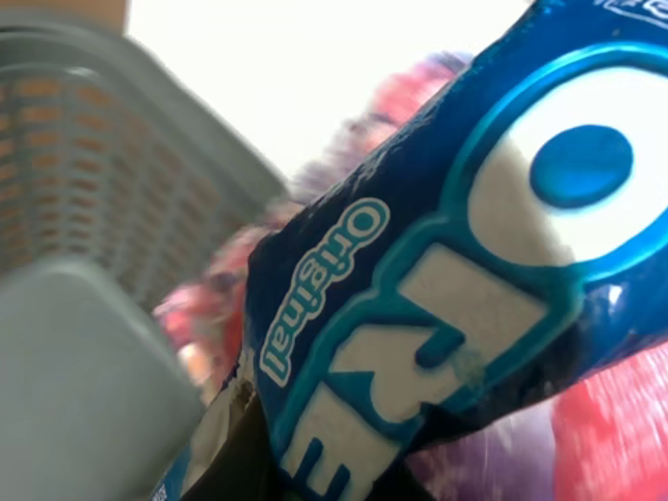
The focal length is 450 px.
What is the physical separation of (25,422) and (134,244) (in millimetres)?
175

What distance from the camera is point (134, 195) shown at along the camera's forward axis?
35.3 cm

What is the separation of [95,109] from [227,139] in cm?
10.1

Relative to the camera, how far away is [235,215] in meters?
0.309

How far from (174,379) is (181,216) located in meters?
0.183

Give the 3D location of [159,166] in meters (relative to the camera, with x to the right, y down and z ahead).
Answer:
(-0.127, -0.061, 0.320)

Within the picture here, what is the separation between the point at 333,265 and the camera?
0.241 feet

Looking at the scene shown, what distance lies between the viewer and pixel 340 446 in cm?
6.8

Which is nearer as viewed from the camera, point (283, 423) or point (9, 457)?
point (283, 423)

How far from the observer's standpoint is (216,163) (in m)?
0.294

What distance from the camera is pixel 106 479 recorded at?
0.366 metres

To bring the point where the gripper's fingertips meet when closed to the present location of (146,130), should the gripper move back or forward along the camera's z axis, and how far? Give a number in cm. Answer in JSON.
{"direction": "forward", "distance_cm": 21.0}

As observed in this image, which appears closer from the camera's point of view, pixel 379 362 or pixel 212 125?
pixel 379 362

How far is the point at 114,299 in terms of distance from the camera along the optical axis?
446 mm

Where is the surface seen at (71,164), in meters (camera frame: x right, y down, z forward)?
(-0.207, -0.068, 0.342)

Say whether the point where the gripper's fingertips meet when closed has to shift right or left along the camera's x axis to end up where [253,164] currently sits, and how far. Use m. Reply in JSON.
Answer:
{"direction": "left", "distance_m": 0.045}

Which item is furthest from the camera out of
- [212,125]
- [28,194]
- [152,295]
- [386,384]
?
[152,295]

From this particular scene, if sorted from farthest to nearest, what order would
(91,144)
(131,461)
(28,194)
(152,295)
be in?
(152,295), (131,461), (28,194), (91,144)

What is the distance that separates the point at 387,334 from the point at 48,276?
0.465 meters

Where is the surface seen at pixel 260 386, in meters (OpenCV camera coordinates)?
(-0.013, 0.024, 0.078)

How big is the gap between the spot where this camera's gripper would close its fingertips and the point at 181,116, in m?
0.249

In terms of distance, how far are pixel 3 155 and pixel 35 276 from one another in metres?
0.161

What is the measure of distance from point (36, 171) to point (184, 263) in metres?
0.133

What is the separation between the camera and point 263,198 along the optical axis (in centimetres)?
29.2

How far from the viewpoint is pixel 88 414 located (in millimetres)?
385

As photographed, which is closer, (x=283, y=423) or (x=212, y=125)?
(x=283, y=423)

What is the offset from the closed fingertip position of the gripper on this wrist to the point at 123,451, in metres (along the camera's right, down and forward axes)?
(-0.178, 0.143, 0.287)
